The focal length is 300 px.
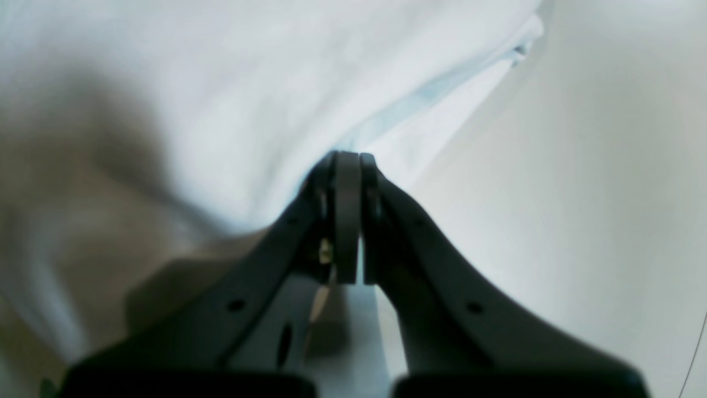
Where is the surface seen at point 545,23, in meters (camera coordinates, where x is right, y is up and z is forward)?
(0.096, 0.088, 0.150)

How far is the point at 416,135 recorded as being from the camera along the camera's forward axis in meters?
0.122

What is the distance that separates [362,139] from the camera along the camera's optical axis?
0.118 metres

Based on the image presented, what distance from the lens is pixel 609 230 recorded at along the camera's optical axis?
142 millimetres

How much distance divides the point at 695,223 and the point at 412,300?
0.585 ft

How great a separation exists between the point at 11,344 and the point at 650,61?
304 millimetres

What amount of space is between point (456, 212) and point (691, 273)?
0.128 meters

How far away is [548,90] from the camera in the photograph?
0.146m

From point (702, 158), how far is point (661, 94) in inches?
1.61

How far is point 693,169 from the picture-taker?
0.155 metres

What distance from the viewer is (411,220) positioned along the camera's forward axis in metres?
0.082

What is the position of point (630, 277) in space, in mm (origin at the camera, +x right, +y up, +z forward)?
(130, -37, 141)

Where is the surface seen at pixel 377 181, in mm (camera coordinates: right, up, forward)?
(7, 6, 97)

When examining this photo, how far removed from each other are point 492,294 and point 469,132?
0.299ft

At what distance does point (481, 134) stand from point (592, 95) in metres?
0.066

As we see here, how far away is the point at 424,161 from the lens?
0.124 meters

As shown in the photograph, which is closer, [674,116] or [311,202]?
[311,202]

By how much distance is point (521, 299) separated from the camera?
13.1 centimetres

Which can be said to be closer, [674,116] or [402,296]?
[402,296]

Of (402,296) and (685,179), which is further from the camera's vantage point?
(685,179)

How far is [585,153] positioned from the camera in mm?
145
